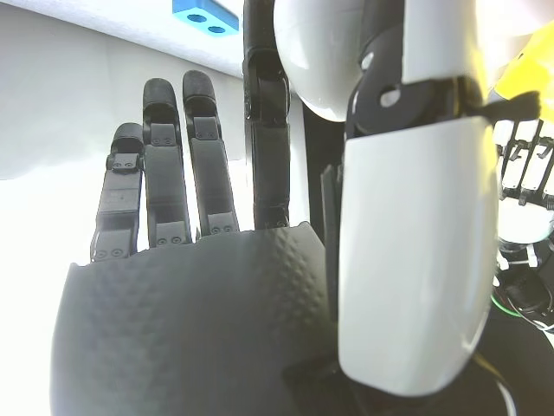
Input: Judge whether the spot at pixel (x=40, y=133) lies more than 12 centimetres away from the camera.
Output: Yes
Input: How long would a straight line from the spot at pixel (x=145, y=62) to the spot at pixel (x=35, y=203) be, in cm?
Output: Around 19.5 centimetres
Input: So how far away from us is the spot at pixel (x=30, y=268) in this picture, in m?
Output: Around 0.246 metres
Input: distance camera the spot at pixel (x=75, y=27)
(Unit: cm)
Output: Around 26.1 centimetres
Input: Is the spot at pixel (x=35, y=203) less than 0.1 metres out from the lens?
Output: No
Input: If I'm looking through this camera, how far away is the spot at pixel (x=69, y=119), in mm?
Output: Around 263 millimetres
